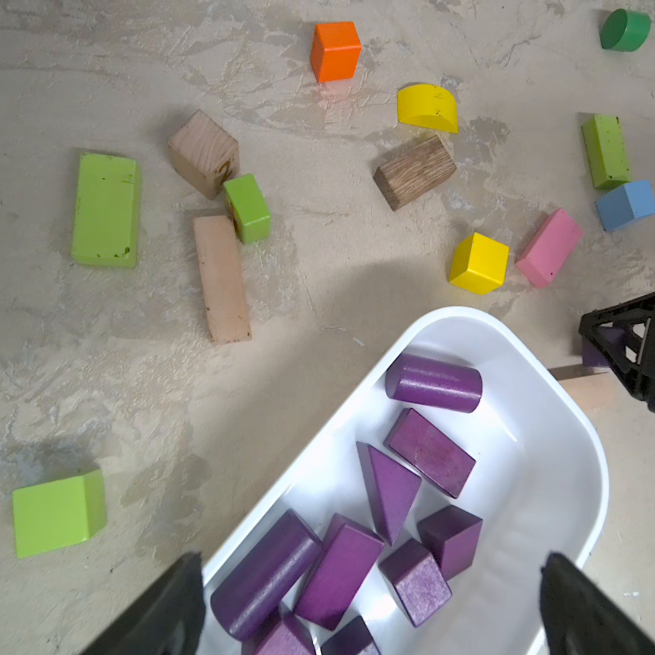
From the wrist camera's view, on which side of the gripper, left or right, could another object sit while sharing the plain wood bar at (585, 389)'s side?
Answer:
right
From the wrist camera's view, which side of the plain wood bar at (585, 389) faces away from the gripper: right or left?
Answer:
right
